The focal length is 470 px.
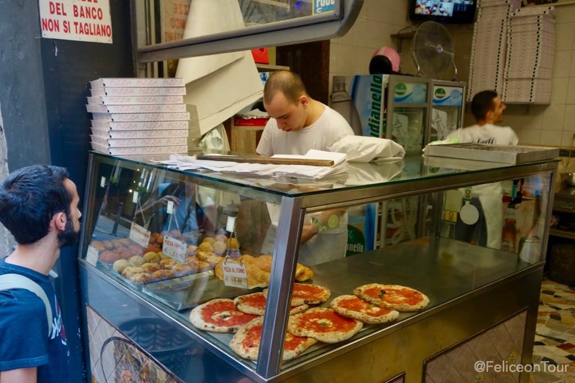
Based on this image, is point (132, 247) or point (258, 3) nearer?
point (258, 3)

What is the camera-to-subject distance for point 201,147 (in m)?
2.73

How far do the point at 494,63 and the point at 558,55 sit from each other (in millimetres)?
658

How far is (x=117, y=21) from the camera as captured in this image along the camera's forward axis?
2.30m

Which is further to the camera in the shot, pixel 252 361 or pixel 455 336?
pixel 455 336

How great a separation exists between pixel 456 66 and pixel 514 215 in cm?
409

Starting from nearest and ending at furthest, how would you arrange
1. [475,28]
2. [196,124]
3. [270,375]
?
[270,375] < [196,124] < [475,28]

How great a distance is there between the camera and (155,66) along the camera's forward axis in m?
2.56

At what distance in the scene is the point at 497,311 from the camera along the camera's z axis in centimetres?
198

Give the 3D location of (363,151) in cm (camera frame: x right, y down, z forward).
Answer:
(33, -17, 205)

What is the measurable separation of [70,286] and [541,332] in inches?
134

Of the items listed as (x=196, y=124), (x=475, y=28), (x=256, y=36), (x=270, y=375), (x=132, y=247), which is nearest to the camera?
(x=270, y=375)

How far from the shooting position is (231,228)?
180 cm

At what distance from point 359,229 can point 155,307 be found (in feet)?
6.35

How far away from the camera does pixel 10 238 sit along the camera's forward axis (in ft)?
9.23

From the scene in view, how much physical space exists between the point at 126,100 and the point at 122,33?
1.64 ft

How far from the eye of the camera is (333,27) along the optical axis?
1.24 m

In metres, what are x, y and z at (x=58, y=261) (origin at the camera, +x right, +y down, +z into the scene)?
(-1.10, 0.34, 2.26)

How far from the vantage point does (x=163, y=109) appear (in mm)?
2115

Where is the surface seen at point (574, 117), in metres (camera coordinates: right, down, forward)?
(3.09, -0.80, 5.07)

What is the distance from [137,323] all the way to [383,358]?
0.91 m

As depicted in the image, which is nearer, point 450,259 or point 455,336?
point 455,336

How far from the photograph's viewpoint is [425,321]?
162cm
